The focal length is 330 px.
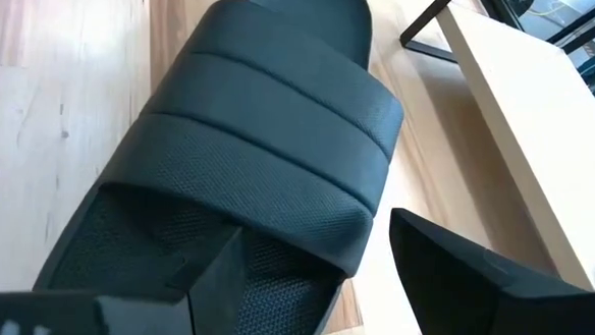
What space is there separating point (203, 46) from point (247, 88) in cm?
2.1

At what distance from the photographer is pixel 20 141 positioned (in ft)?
0.382

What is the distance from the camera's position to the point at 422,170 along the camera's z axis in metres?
0.220

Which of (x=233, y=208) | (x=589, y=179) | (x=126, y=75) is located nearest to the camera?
(x=233, y=208)

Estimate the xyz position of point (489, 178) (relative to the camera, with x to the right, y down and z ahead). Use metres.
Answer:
(0.148, 0.009, 0.256)

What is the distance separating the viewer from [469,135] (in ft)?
0.882

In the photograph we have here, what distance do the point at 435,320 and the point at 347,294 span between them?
3.08 inches

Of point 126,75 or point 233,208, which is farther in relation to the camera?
point 126,75

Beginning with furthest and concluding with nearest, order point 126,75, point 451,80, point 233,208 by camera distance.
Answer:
1. point 451,80
2. point 126,75
3. point 233,208

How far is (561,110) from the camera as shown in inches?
10.48

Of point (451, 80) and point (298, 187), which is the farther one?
point (451, 80)

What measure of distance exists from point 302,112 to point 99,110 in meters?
0.088

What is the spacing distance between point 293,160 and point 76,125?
90 mm

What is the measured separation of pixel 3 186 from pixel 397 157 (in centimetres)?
19.4

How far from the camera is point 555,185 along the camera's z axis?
204mm

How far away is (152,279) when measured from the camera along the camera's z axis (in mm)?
62

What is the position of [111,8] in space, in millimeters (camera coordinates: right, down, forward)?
(-90, -77, 158)

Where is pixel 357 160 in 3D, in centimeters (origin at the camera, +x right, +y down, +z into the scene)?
(2.0, -0.2, 11.0)

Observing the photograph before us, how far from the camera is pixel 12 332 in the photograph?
0.036m

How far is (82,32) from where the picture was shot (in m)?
0.145

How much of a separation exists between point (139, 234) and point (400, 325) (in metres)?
0.128

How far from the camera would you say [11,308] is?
0.114 ft
